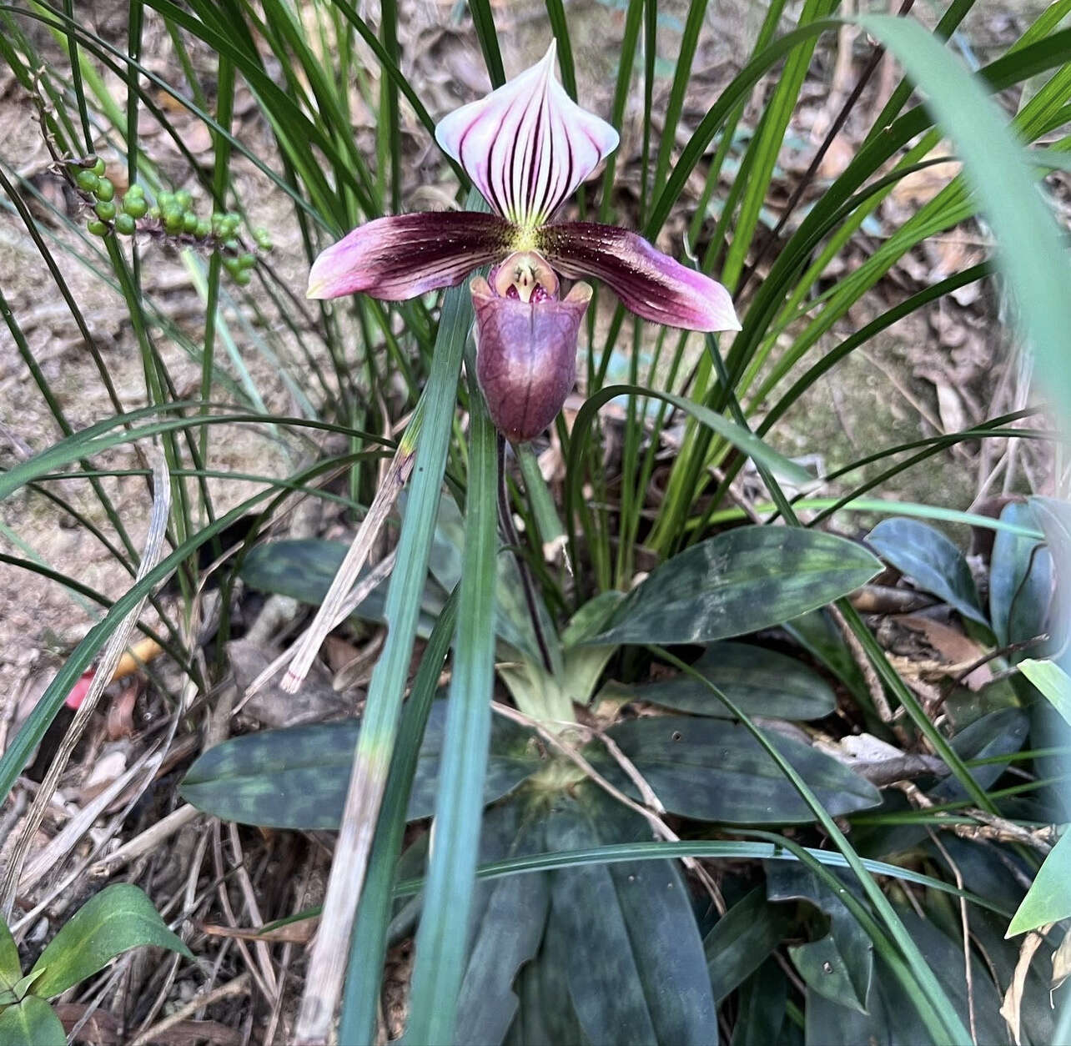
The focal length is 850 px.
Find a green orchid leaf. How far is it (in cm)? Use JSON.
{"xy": [321, 773], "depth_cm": 22.3}
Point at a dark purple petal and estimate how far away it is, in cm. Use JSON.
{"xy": [410, 253], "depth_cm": 19.3}
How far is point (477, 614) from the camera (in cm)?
13.7
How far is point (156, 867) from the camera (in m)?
0.257
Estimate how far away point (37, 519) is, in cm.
28.9
